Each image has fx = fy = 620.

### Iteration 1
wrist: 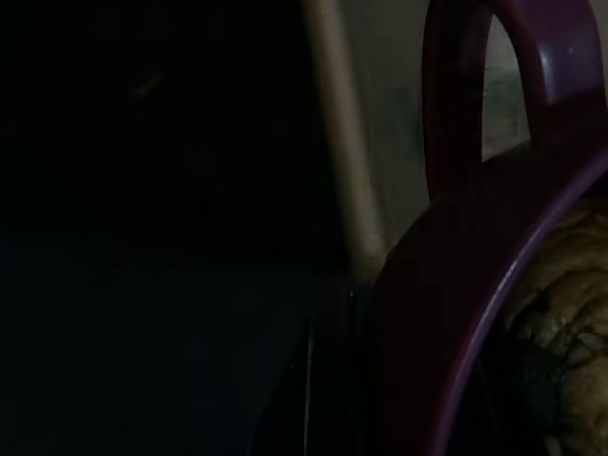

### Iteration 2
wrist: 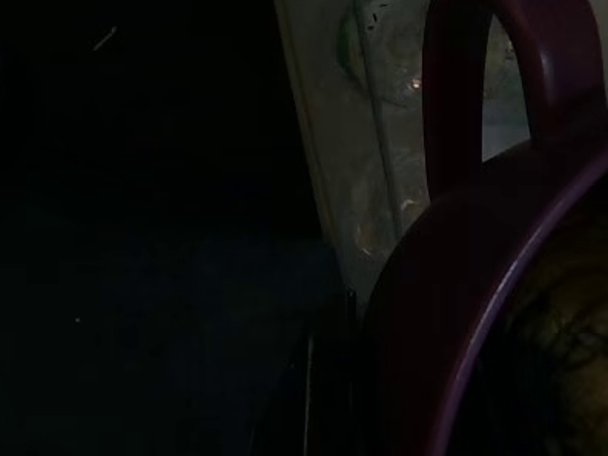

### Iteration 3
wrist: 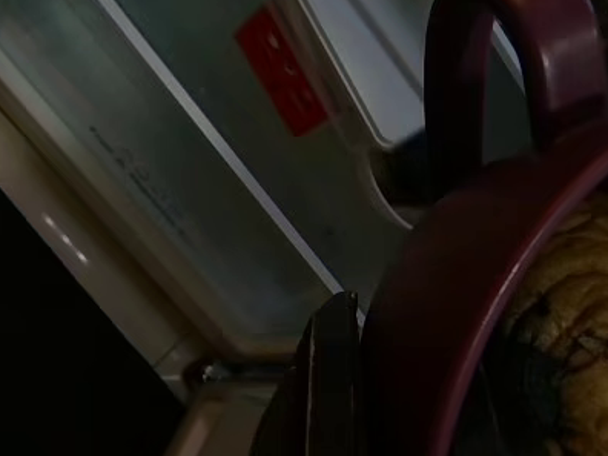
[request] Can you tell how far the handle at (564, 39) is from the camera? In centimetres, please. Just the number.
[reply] 8.2
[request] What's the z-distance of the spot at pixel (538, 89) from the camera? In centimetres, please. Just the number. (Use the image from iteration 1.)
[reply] 8.0
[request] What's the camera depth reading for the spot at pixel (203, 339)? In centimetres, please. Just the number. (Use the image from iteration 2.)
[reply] 72.2
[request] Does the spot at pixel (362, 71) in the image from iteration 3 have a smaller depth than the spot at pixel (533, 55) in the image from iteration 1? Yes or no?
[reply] No.
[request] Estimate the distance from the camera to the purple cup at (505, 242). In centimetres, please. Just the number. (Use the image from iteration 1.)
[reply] 6.9
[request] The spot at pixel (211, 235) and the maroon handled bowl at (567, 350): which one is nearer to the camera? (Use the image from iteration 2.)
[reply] maroon handled bowl at (567, 350)
